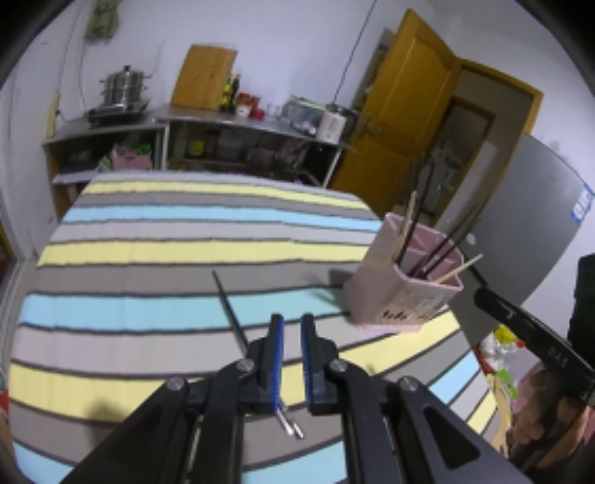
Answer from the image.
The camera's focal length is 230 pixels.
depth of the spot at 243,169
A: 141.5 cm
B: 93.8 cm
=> A
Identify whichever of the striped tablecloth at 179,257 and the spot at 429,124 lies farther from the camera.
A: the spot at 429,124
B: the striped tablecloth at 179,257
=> A
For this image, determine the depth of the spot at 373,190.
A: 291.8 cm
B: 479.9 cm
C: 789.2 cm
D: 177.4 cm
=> D
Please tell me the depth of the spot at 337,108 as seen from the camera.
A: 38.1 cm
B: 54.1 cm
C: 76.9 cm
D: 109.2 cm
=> D
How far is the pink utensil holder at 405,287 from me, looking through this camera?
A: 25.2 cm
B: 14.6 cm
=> A
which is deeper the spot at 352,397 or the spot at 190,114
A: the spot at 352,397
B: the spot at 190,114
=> B
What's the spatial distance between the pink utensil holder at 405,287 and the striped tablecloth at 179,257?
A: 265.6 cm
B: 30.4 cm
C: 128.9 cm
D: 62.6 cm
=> B
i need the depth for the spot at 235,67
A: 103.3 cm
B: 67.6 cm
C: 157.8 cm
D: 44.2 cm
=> A
